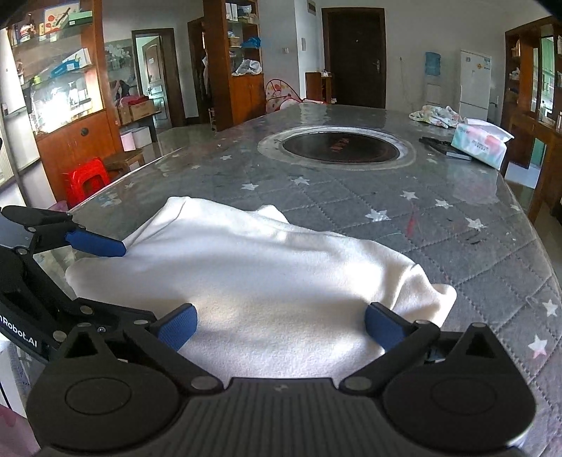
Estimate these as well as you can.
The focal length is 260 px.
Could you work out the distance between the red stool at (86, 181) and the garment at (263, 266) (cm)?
182.9 cm
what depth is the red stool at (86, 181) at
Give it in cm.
137.2 cm
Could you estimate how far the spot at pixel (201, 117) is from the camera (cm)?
405.6 cm
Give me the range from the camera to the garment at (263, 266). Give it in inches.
6.8 in
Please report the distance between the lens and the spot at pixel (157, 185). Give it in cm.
37.5 cm
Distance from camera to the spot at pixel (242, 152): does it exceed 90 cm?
no
